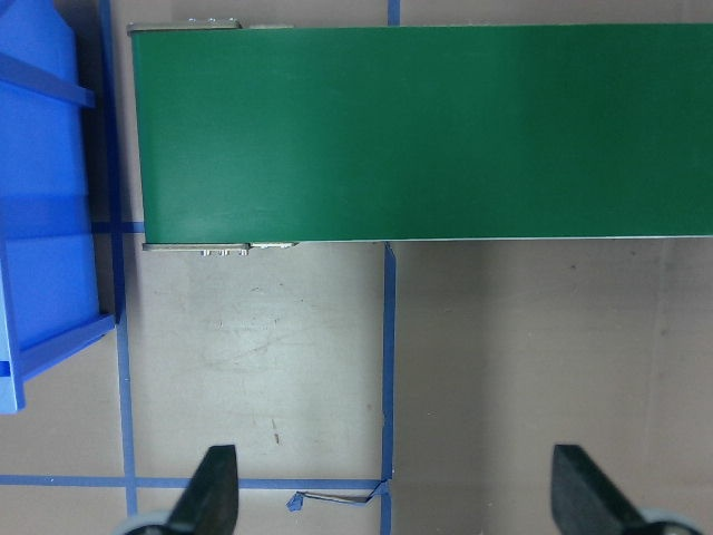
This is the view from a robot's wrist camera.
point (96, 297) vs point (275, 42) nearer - point (275, 42)
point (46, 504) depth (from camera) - 48.9 cm
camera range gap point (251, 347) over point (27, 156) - 11.0 cm
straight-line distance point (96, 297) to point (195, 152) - 17.5 cm
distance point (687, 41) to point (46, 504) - 67.0 cm
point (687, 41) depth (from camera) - 36.8 cm
